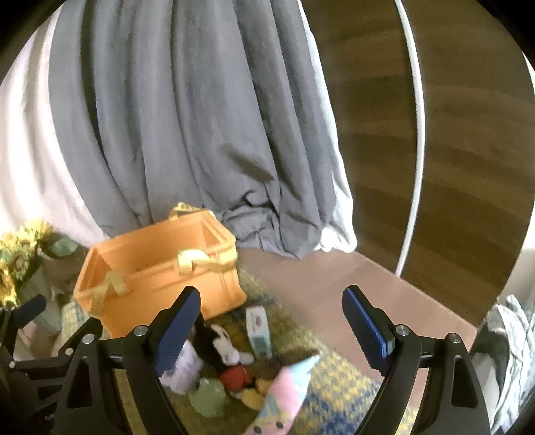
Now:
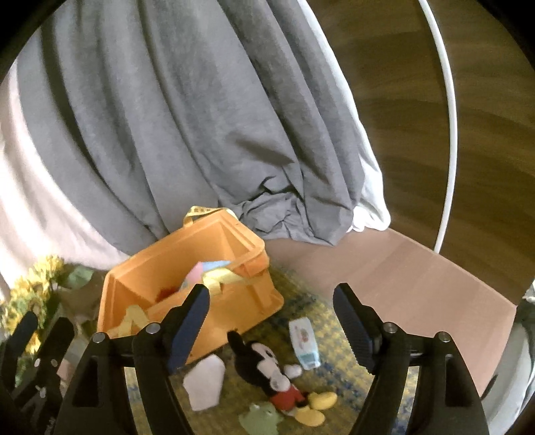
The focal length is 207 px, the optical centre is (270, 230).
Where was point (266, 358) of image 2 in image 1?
[222, 337]
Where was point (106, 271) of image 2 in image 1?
[89, 247]
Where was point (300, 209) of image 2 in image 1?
[274, 224]
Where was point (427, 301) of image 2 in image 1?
hidden
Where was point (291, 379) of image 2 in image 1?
[242, 364]
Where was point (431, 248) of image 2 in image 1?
[392, 271]
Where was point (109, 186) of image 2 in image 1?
[111, 170]
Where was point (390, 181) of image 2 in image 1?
[360, 208]
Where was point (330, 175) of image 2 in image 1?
[303, 193]
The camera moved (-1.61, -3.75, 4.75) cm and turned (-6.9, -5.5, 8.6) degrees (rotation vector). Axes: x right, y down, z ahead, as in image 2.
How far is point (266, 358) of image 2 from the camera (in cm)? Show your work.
Same point in image 1: (222, 337)
Lens distortion: too large to triangulate
Depth by eye ≈ 21.7 cm
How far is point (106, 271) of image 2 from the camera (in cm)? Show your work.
Same point in image 1: (89, 247)
Lens distortion: too large to triangulate
Depth by eye ≈ 42.4 cm
